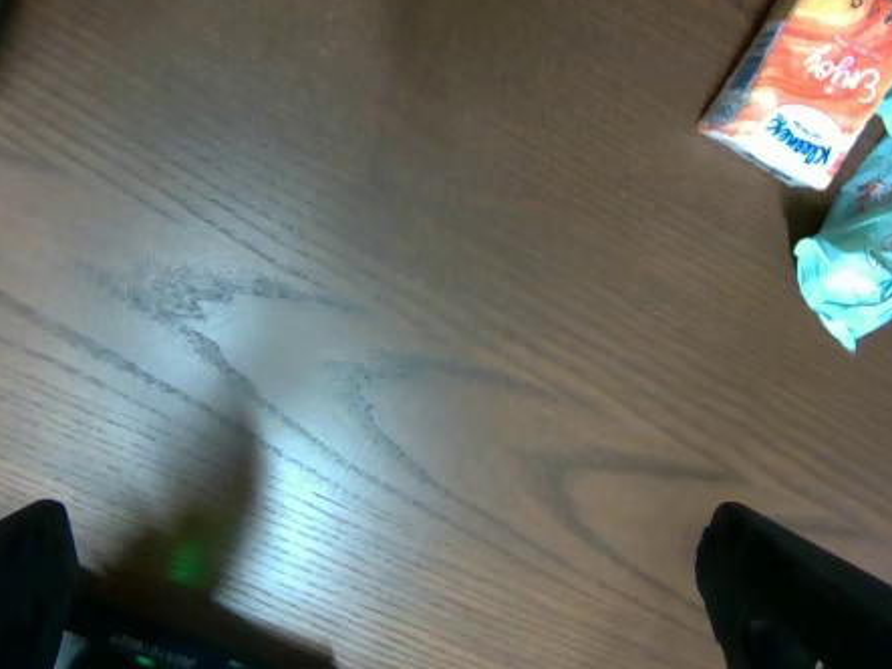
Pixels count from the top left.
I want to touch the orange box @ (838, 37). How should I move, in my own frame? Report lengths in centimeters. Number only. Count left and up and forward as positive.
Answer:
(-17.7, 5.5, 20.2)
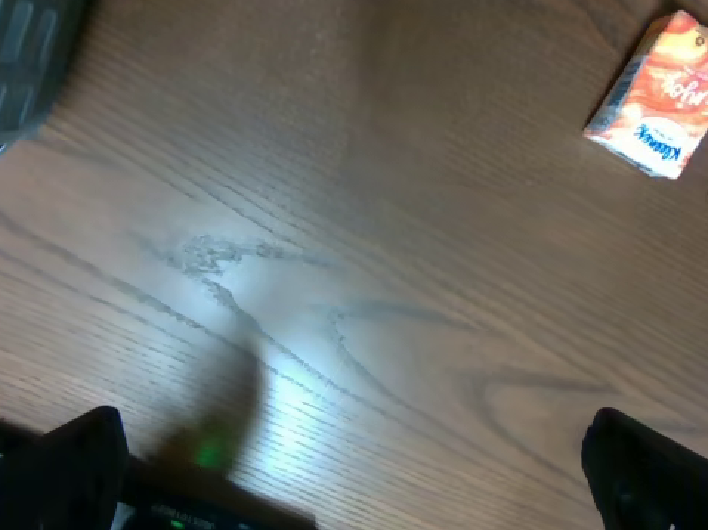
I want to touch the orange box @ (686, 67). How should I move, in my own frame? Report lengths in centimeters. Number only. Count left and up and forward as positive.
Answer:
(-17.7, 5.5, 20.2)
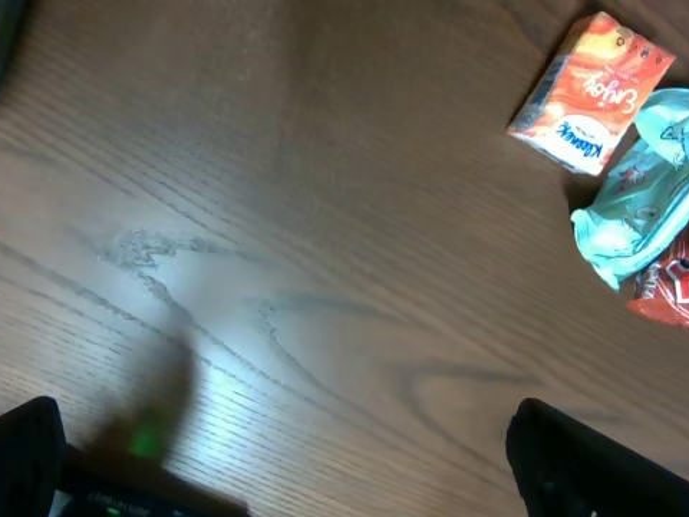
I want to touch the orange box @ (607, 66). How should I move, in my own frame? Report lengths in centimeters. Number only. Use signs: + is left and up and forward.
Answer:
(-17.7, 5.5, 20.2)
